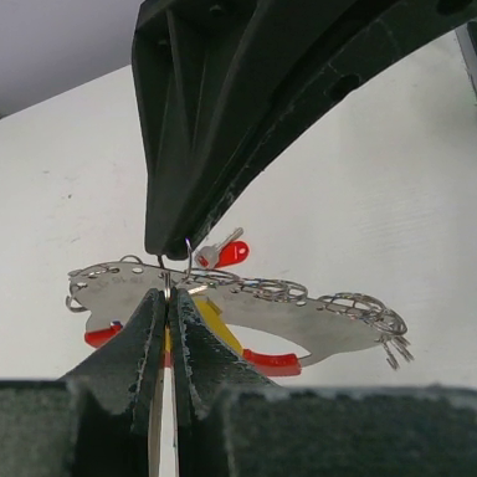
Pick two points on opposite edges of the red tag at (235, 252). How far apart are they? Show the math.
Physical size: about 2.7 cm
Edges: (220, 256), (249, 249)
Apparent size = sqrt((249 - 220)^2 + (256 - 249)^2) = 30 px
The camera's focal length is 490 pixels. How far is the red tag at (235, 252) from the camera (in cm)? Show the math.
Depth = focal length * physical size / apparent size = 490 * 2.7 / 30 = 44.1 cm
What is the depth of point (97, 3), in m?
0.691
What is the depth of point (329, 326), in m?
0.219
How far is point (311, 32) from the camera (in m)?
0.121
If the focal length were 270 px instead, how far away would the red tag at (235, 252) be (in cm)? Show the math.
Depth = focal length * physical size / apparent size = 270 * 2.7 / 30 = 24.3 cm
